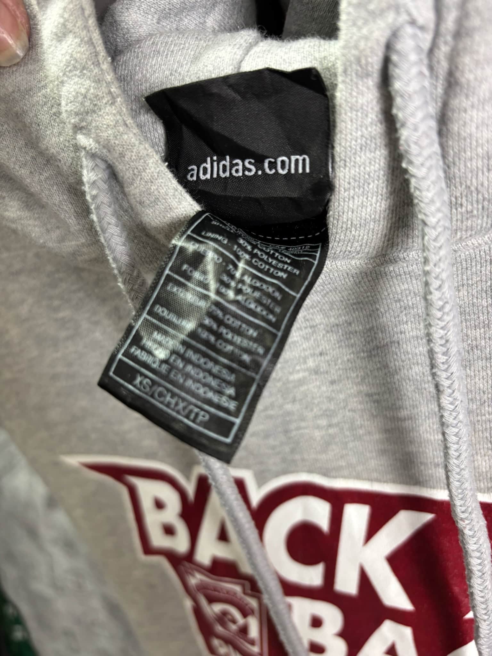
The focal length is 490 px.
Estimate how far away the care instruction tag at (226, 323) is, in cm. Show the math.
Endpoints: (322, 233), (211, 457)
Physical size ≈ 6.3 cm
Apparent size = √((322 − 211)² + (457 − 233)²) = 250 px
Depth = focal length × physical size ÷ apparent size = 490 × 6.3 ÷ 250 = 12.3 cm
